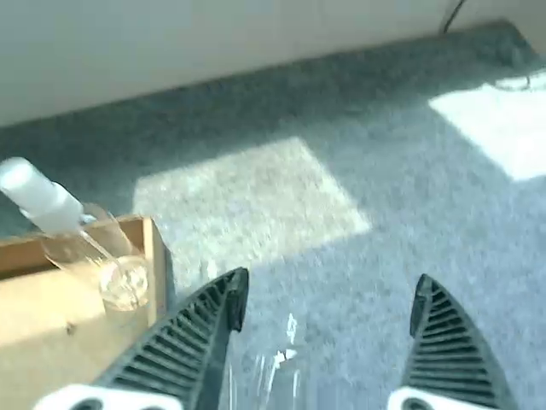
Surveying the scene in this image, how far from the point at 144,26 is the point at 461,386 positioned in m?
0.38

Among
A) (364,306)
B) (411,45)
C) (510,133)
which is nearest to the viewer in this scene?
(364,306)

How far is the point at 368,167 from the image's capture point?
1.152ft

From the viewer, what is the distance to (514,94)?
40.3cm

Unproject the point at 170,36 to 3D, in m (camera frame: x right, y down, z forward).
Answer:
(-0.107, -0.161, 0.369)

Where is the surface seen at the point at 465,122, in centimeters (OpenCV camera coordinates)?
(18.0, -8.2, 38.1)

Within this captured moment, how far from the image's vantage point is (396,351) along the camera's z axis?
0.27 m

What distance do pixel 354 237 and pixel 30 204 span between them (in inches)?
8.71

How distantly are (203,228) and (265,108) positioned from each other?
149 mm

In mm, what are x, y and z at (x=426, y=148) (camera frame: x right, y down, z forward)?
(135, -54, 363)

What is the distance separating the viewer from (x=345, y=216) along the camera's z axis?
323 mm

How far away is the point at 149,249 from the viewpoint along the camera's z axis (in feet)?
0.88

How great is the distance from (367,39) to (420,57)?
0.06 meters

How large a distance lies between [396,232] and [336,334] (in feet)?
0.32

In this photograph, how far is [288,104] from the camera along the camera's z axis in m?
0.40

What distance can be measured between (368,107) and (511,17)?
25.6 centimetres

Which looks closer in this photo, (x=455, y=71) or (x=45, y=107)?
(x=45, y=107)

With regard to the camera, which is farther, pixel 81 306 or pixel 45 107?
pixel 45 107

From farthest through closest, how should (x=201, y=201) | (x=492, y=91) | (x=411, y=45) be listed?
(x=411, y=45)
(x=492, y=91)
(x=201, y=201)

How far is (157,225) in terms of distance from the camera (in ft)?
1.05

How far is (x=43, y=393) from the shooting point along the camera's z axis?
0.25 m

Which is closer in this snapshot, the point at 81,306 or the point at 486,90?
the point at 81,306

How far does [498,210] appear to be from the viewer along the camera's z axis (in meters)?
0.32
